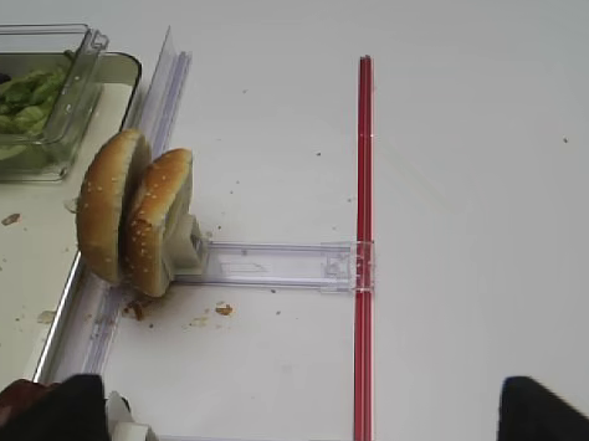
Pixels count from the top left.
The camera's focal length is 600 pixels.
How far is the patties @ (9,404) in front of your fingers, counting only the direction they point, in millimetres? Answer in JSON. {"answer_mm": 138}
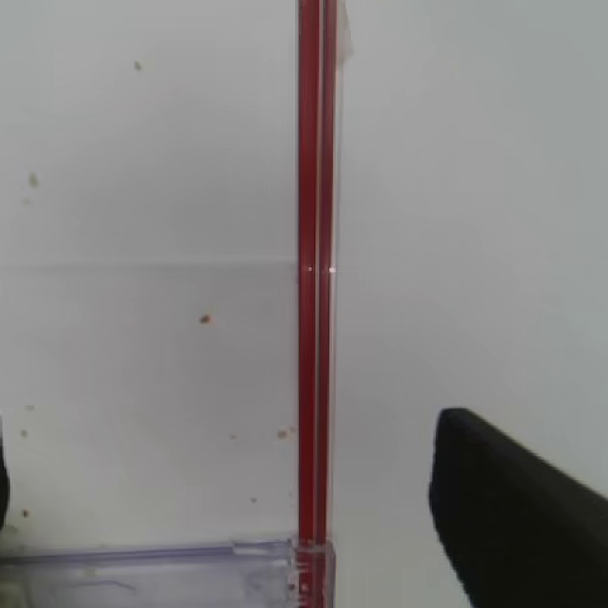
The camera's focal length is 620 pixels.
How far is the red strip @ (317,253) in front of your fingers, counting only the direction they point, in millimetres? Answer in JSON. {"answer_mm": 86}
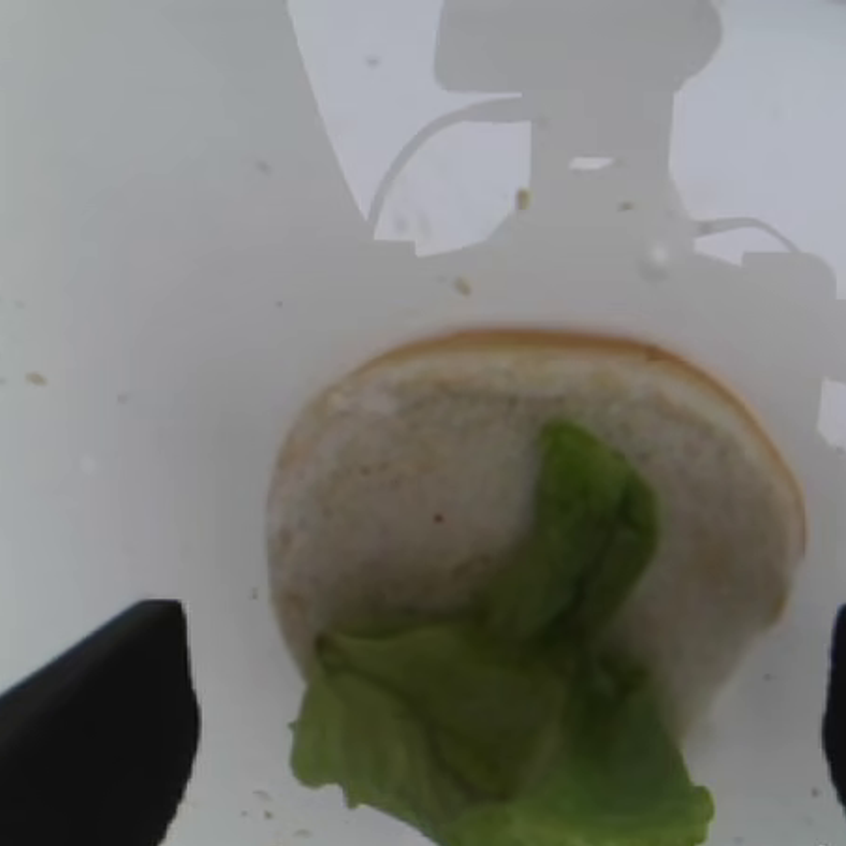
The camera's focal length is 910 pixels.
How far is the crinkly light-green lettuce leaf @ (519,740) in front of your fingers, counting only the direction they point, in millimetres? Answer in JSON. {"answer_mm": 12}
